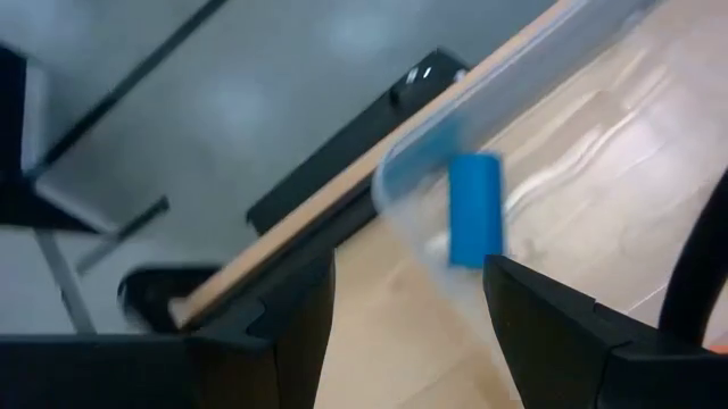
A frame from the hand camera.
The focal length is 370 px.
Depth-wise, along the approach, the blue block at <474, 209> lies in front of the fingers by 3in.
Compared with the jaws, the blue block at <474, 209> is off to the right.
